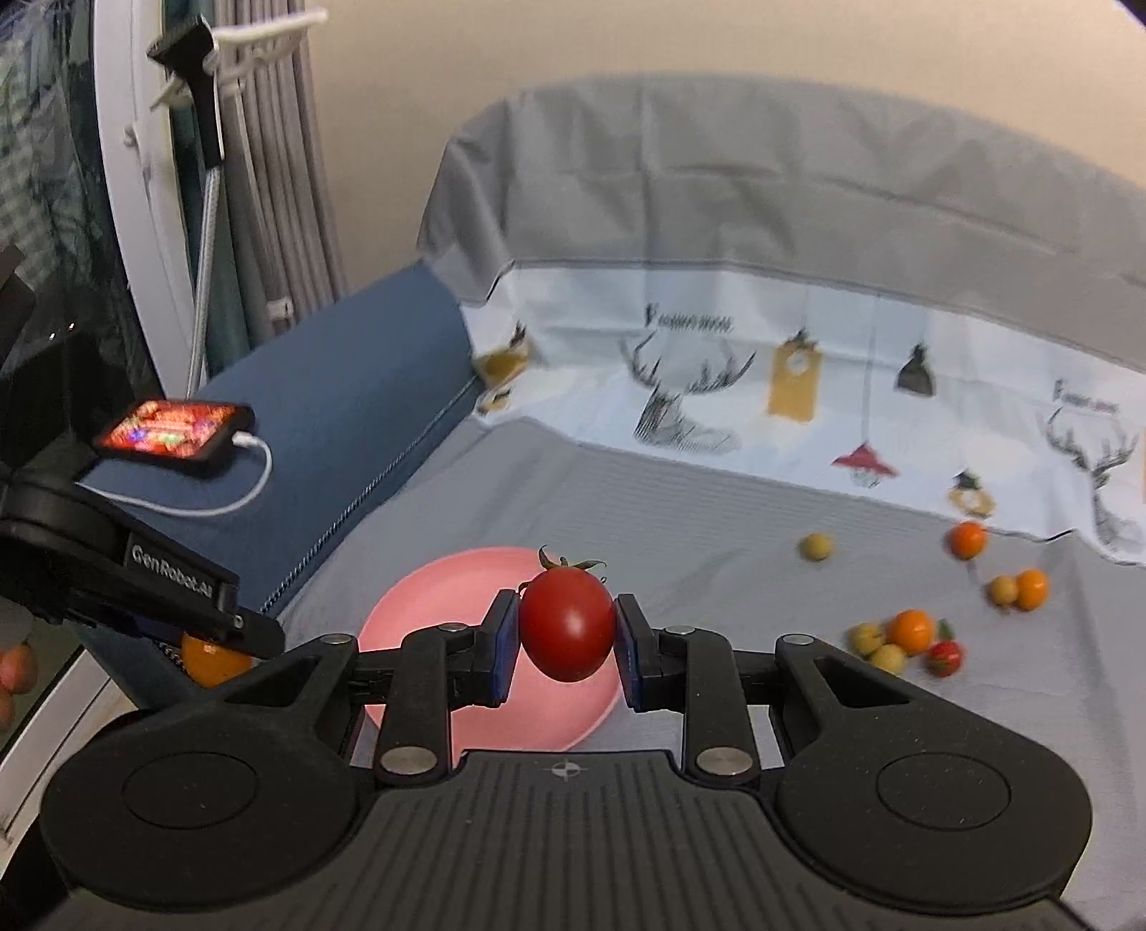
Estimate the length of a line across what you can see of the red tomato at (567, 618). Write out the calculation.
True span: about 3.2 cm
Opposite edges: (567, 561), (567, 683)
Apparent span = 683 - 561 = 122 px
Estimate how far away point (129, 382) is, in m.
1.488
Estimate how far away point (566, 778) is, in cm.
5.5
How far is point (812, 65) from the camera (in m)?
0.544
